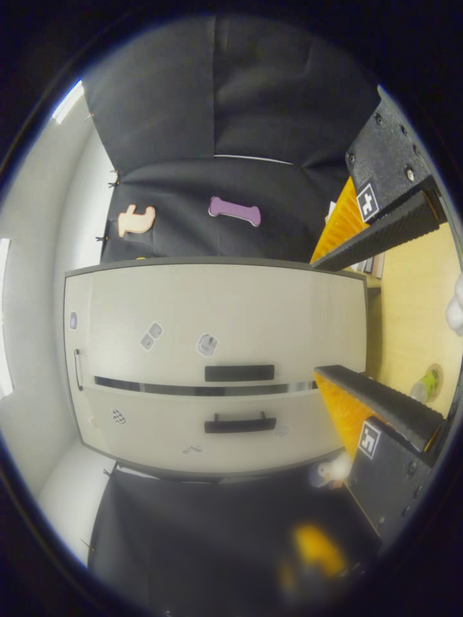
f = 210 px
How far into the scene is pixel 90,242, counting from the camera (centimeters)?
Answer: 94.3
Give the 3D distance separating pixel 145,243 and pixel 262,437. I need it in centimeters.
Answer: 104.3
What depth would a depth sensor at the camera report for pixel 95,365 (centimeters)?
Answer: 38.2
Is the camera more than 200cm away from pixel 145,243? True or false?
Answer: false
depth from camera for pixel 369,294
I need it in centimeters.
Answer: 54.6
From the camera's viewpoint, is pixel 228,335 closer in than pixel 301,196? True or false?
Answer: true
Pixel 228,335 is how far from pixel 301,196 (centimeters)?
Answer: 101.6
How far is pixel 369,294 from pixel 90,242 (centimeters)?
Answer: 161.3
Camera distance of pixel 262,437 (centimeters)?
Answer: 37.0
